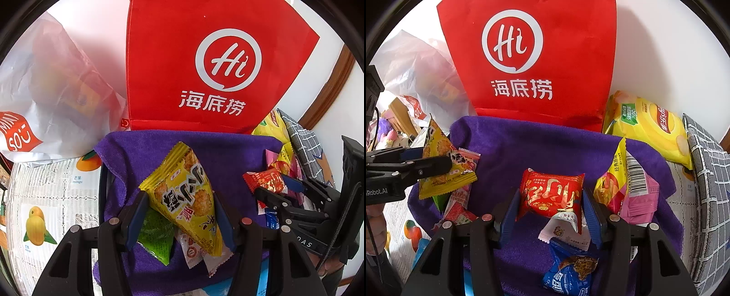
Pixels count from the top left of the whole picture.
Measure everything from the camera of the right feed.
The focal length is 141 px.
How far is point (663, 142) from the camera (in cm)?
16.3
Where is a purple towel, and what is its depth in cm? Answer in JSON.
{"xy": [525, 145], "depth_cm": 21.3}
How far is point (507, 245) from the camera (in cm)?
13.0
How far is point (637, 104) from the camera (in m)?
0.189
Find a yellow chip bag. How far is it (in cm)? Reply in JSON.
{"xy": [650, 127], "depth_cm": 17.0}
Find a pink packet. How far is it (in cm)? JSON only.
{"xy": [639, 202], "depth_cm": 8.5}
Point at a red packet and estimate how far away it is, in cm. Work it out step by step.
Position in the image: (551, 195)
Opposite edges: (520, 198), (580, 203)
Size in the image = √((580 - 520)² + (203 - 198)²) = 60 px
Actual size ≈ 4.8 cm
Distance = focal length · actual size / size in the image = 141 · 4.8 / 60 = 11.3 cm
